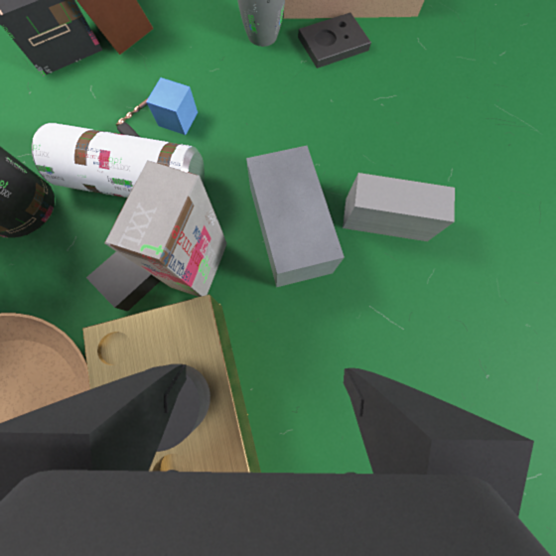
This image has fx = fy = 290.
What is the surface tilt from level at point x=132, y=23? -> About 90°.
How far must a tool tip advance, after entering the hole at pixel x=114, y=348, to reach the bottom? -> About 0.004 metres.
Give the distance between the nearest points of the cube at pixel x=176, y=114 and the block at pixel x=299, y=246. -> About 0.093 metres.
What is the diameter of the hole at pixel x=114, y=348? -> About 0.022 metres.
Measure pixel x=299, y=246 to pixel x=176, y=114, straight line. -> About 0.183 metres.
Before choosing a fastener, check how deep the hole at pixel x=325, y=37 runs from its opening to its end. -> About 0.003 metres.
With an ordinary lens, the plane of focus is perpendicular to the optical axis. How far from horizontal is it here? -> About 15°.
